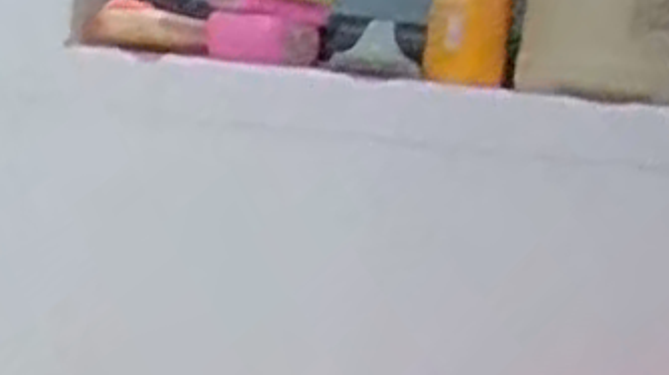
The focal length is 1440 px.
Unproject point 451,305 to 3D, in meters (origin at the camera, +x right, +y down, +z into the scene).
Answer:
(0.122, 0.124, 1.507)

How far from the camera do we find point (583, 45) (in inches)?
48.60

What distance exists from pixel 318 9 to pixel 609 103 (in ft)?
0.836

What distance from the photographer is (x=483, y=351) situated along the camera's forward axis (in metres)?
1.510

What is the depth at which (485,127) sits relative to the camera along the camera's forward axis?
1255mm

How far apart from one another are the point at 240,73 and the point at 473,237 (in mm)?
303

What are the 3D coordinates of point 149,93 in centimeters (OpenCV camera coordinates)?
(-16.4, -8.4, 127.5)

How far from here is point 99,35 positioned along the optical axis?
1257mm

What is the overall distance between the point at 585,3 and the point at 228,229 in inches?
16.04

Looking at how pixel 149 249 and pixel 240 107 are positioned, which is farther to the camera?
pixel 149 249

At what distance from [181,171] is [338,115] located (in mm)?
165

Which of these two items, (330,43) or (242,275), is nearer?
(330,43)

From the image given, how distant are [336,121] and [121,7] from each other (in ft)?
0.701

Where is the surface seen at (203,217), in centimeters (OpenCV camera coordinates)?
(-12.5, 2.9, 138.0)

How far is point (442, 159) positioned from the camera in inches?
51.57

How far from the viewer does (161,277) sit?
144.0 cm

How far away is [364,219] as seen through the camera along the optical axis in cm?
137.4

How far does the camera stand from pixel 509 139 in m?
1.262

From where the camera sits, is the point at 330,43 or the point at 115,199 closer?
the point at 330,43

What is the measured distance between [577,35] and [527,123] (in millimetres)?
88

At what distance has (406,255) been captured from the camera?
1.427 m
